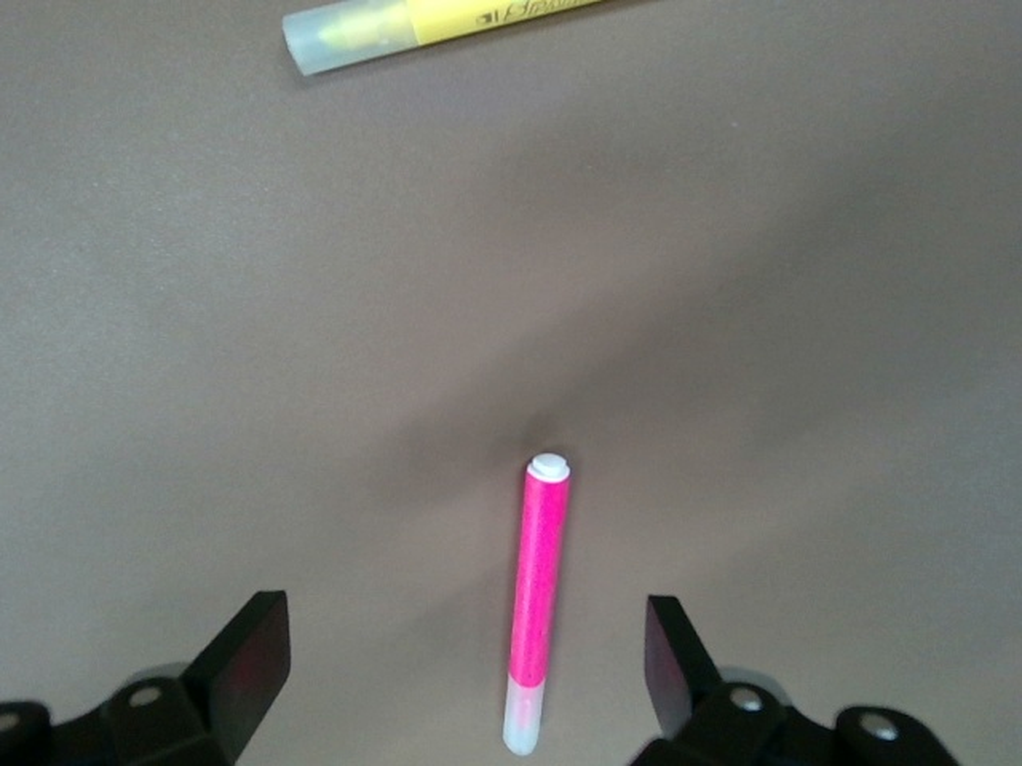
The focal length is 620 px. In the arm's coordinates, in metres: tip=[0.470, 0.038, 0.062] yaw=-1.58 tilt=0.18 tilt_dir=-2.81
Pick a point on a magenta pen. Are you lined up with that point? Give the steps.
Magenta pen: pixel (545, 498)
Spot straight below the gripper: (472, 490)
Gap right in the image ≈ 0.026 m
Gap up in the image ≈ 0.000 m
Image right, in the arm's axes = (cos(yaw), sin(yaw)) = (cos(-1.58), sin(-1.58)) = (-0.009, -1.000)
Image up, in the arm's axes = (-sin(yaw), cos(yaw)) = (1.000, -0.009)
Move = gap right × image right + gap up × image up = 0.026 × (-0.009, -1.000) + 0.000 × (1.000, -0.009) = (0.000, -0.026) m
Goal = tip + move = (0.470, 0.038) + (0.000, -0.026) = (0.470, 0.012) m
Length of the move = √(0.000² + (-0.026)²) = 0.026 m
Lined up (within 0.02 m)? 0.026 ≥ 0.02, so no
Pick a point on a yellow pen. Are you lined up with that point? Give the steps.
Yellow pen: pixel (345, 32)
Spot straight below the gripper: (472, 490)
Gap right in the image ≈ -0.032 m
Gap up in the image ≈ 0.153 m
Image right, in the arm's axes = (cos(yaw), sin(yaw)) = (cos(-1.58), sin(-1.58)) = (-0.009, -1.000)
Image up, in the arm's axes = (-sin(yaw), cos(yaw)) = (1.000, -0.009)
Move = gap right × image right + gap up × image up = -0.032 × (-0.009, -1.000) + 0.153 × (1.000, -0.009) = (0.153, 0.031) m
Goal = tip + move = (0.470, 0.038) + (0.153, 0.031) = (0.623, 0.069) m
Length of the move = √(0.153² + 0.031²) = 0.156 m
Lined up (within 0.02 m)? 0.156 ≥ 0.02, so no
